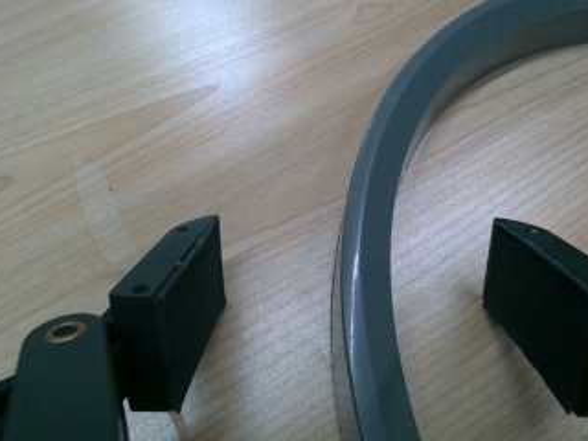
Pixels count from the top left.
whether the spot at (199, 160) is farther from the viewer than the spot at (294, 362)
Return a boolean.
True
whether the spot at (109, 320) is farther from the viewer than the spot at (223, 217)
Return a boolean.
False
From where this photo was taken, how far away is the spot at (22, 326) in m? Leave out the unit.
0.106
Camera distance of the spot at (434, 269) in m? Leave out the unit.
0.107
